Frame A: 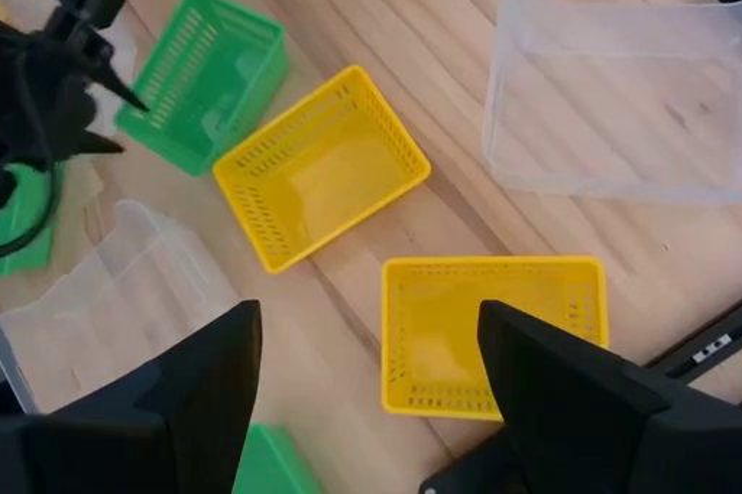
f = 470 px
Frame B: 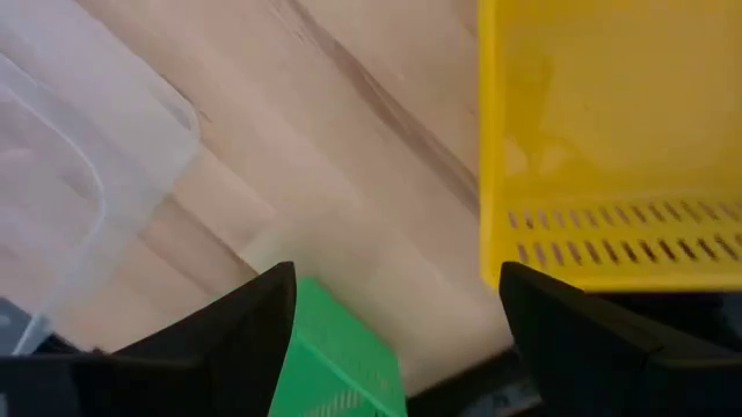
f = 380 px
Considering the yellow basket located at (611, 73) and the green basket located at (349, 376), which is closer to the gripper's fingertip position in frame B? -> green basket
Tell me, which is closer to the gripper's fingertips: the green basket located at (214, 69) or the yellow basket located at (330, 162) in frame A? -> yellow basket
